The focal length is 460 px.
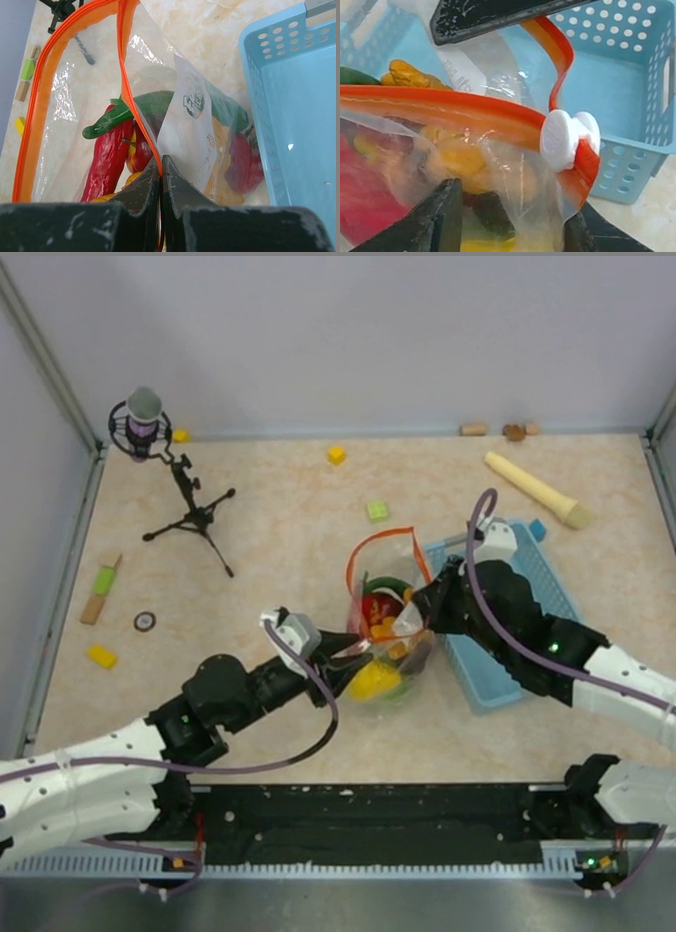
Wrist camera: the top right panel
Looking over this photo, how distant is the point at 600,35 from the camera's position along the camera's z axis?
504mm

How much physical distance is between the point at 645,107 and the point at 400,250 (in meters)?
0.398

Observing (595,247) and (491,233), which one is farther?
(491,233)

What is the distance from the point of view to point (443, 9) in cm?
21.8

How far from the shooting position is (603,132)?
442 mm

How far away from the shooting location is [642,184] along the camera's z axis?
14.22 inches

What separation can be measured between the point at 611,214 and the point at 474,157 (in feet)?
0.872

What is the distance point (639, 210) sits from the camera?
38.7cm

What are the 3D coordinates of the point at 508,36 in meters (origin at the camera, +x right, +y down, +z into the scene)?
(0.000, -0.044, 0.229)

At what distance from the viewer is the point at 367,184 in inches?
6.54

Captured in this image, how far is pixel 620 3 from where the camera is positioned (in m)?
0.473

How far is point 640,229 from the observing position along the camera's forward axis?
37.4 cm

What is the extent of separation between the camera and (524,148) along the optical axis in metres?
0.135

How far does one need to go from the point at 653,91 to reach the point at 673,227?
0.133 m

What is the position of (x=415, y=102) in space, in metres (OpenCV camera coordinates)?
(-0.029, -0.007, 0.142)

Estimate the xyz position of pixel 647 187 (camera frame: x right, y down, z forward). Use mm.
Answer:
(122, 54, 403)

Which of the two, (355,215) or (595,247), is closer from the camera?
(595,247)

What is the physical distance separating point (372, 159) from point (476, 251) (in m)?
0.049

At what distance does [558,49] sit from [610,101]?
0.268m

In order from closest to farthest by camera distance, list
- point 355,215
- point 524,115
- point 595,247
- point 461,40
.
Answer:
point 595,247
point 524,115
point 355,215
point 461,40

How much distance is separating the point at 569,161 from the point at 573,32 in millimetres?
416

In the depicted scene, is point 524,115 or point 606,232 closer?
point 606,232

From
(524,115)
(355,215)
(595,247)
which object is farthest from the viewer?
(355,215)
